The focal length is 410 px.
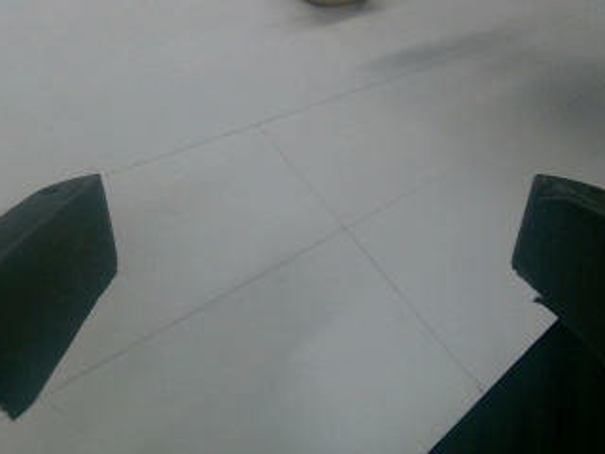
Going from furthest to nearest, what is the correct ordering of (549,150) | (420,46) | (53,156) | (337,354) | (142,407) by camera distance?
(420,46) → (549,150) → (53,156) → (337,354) → (142,407)

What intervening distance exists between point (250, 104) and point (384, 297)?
156 millimetres

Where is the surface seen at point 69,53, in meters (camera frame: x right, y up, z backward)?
(-0.154, 0.115, -0.264)

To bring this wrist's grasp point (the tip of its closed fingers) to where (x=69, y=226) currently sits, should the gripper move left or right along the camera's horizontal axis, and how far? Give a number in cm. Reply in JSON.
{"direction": "left", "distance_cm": 4.3}

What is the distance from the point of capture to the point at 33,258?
6.2 centimetres

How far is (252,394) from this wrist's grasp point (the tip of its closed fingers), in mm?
105

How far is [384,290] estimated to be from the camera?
0.724 ft

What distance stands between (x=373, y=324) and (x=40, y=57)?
0.262 m

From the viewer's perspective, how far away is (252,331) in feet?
0.626

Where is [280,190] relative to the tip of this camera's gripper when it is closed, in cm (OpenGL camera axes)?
(-1.4, 1.7, -13.4)

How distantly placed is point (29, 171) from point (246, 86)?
5.81 inches

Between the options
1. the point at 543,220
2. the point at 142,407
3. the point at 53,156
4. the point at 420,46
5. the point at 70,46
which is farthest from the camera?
the point at 420,46

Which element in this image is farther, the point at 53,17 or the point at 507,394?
the point at 53,17

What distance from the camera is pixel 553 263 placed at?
79mm

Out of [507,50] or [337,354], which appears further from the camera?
[507,50]

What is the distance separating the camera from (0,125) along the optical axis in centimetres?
22.1

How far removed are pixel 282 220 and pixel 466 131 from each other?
17.4 centimetres

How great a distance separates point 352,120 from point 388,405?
0.189 metres

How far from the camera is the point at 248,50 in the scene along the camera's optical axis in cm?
31.0

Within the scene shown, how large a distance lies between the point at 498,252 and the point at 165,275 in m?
0.195

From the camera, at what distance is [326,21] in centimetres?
35.7

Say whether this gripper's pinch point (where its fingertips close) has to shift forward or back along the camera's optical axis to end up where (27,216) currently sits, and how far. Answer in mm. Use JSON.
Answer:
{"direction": "back", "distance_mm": 41}

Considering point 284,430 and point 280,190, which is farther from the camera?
point 280,190

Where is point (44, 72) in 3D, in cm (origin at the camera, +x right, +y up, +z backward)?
(-16.2, 9.7, -25.0)

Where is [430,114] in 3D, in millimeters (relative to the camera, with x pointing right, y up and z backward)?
(97, 86, -317)

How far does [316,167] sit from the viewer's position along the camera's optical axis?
10.20 inches

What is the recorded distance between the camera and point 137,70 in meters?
0.271
